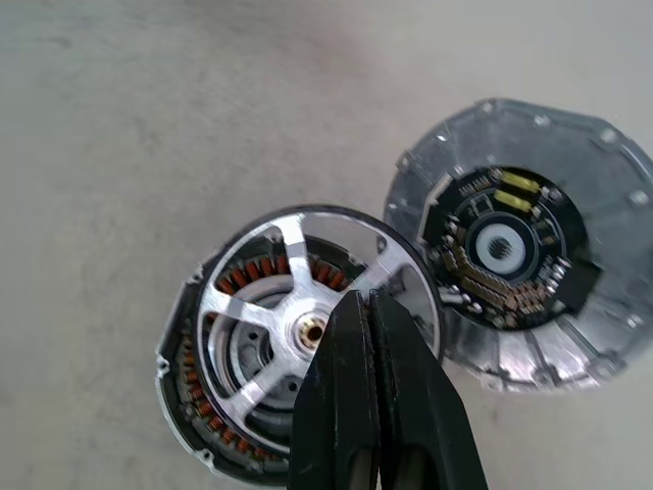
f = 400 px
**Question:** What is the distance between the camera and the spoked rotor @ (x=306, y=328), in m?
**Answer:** roughly 0.104 meters

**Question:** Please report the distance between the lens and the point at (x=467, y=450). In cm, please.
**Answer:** roughly 6.1 centimeters

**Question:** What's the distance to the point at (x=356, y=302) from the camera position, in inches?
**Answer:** roughly 3.4 inches

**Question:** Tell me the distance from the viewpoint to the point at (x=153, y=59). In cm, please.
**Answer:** roughly 24.0 centimeters

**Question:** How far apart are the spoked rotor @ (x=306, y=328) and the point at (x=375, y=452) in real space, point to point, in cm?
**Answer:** roughly 4.8 centimeters

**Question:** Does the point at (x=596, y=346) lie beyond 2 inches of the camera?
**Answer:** yes

